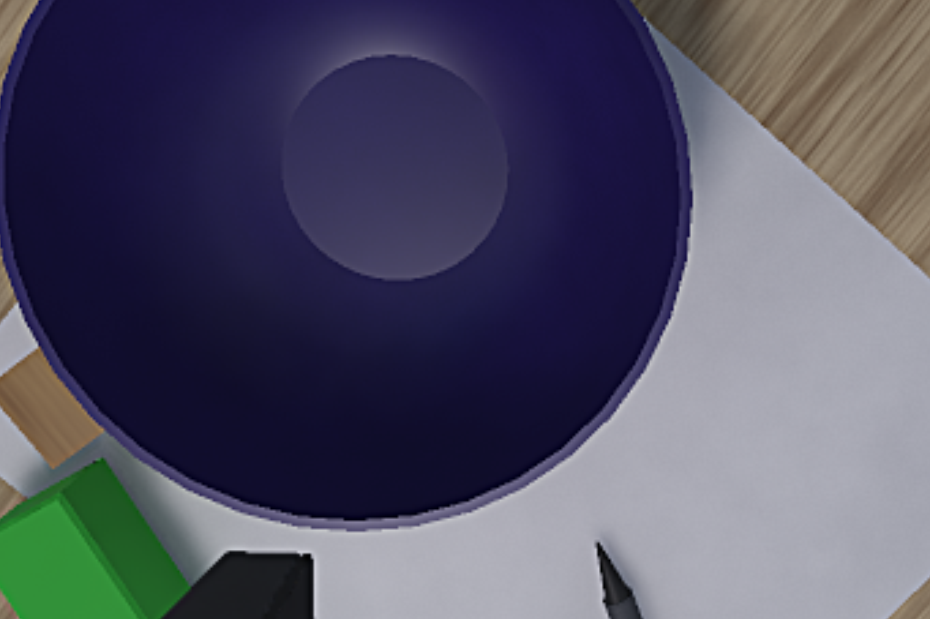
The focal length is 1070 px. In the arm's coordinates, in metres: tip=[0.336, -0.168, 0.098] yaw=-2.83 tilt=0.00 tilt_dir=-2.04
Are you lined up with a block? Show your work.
Block: at (80, 563)
Going straight down, the gripper lands at: (643, 302)
Gap right in the image ≈ -0.168 m
Gap up in the image ≈ -0.092 m
Image right, in the arm's axes = (cos(yaw), sin(yaw)) = (cos(-2.83), sin(-2.83)) = (-0.952, -0.307)
Image up, in the arm's axes = (-sin(yaw), cos(yaw)) = (0.307, -0.952)
Move = gap right × image right + gap up × image up = -0.168 × (-0.952, -0.307) + (-0.092) × (0.307, -0.952) = (0.132, 0.139) m
Goal = tip + move = (0.336, -0.168) + (0.132, 0.139) = (0.468, -0.029) m
Distance to move = √(0.132² + 0.139²) = 0.192 m
Lined up (within 0.02 m)? 0.192 ≥ 0.02, so no
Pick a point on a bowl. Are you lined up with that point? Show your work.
Bowl: at (342, 184)
Going straight down, the gripper lands at: (643, 302)
Gap right in the image ≈ -0.094 m
Gap up in the image ≈ 0.023 m
Image right, in the arm's axes = (cos(yaw), sin(yaw)) = (cos(-2.83), sin(-2.83)) = (-0.952, -0.307)
Image up, in the arm's axes = (-sin(yaw), cos(yaw)) = (0.307, -0.952)
Move = gap right × image right + gap up × image up = -0.094 × (-0.952, -0.307) + 0.023 × (0.307, -0.952) = (0.097, 0.007) m
Goal = tip + move = (0.336, -0.168) + (0.097, 0.007) = (0.433, -0.161) m
Distance to move = √(0.097² + 0.007²) = 0.097 m
Lined up (within 0.02 m)? 0.097 ≥ 0.02, so no
